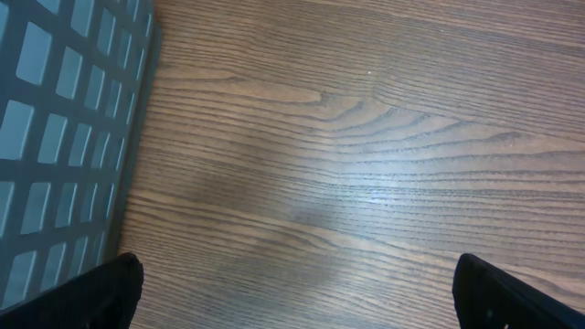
Let me know the depth of the basket at (55,137).
(1) 16 cm (2) 35 cm (3) 7 cm (4) 75 cm
=> 1
Let me know the depth of the surface at (183,29).
(1) 29 cm (2) 13 cm (3) 20 cm (4) 9 cm
=> 1
Let me know the depth of the surface at (154,234).
(1) 18 cm (2) 27 cm
=> 2
Let me know the depth of the surface at (117,103).
(1) 21 cm (2) 5 cm (3) 11 cm
=> 1
Let me know the depth of the surface at (141,155).
(1) 55 cm (2) 28 cm
=> 2
